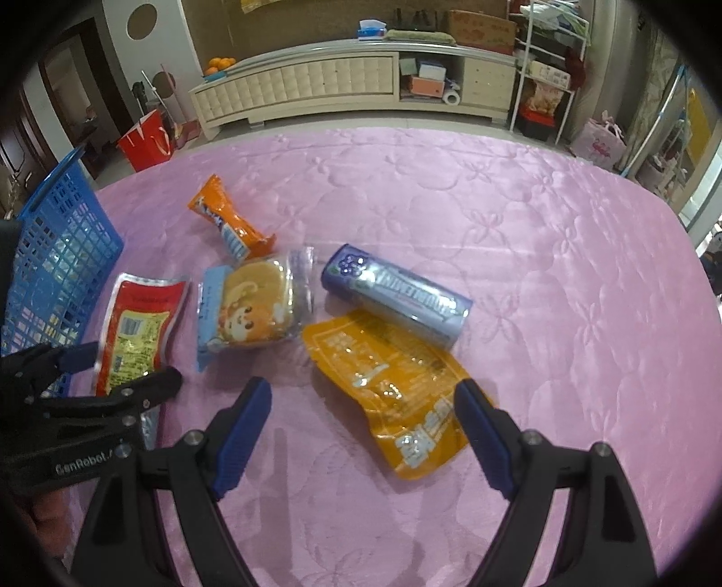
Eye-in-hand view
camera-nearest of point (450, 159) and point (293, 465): Point (293, 465).
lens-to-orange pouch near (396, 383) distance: 12.3 cm.
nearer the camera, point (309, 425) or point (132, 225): Point (309, 425).
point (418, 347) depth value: 13.7 cm.
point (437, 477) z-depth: 10.7 cm.
